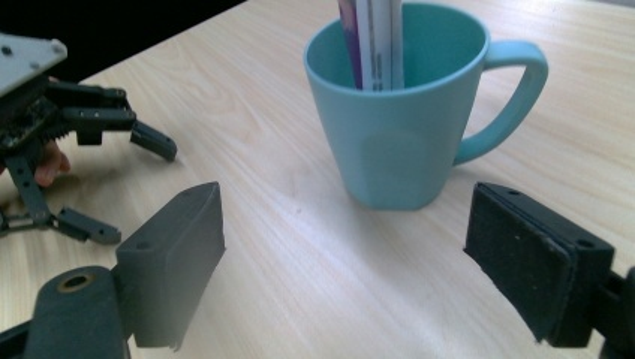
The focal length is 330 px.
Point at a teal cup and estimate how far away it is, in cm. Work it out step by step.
Location: (393, 130)
Edge pixels: (324, 130), (547, 65)
Apparent size = √((547 - 324)² + (130 - 65)²) = 232 px
True size ≈ 10.9 cm
Depth = focal length × true size / apparent size = 330 × 10.9 / 232 = 15.5 cm
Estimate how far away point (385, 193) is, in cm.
19.6
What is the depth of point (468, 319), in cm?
16.5
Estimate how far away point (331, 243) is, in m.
0.21
